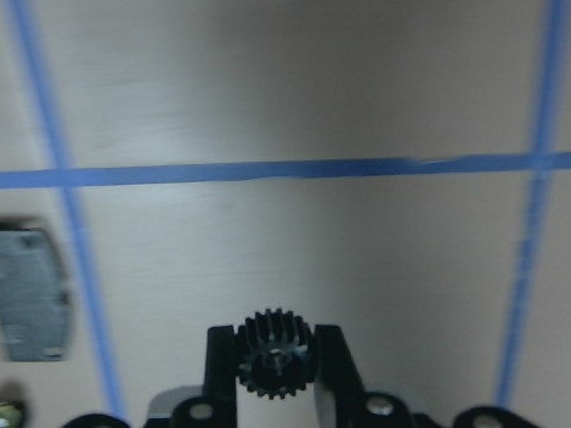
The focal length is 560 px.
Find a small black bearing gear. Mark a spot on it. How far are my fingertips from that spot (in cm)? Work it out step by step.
Where the fingertips would meet: at (274, 360), depth ≈ 16.0 cm
Small black bearing gear: at (277, 344), depth ≈ 14.7 cm
Forward = object depth − fingertip depth = 14.7 − 16.0 = -1.3 cm
Right of the fingertips ≈ 0.0 cm
Down from the fingertips ≈ -0.9 cm
Total distance = √(forward² + right² + down²) = √((-1.3)² + 0.0² + (-0.9)²) = 1.6 cm
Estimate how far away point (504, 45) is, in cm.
26.0
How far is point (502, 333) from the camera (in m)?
0.33
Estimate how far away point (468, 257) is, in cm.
30.7
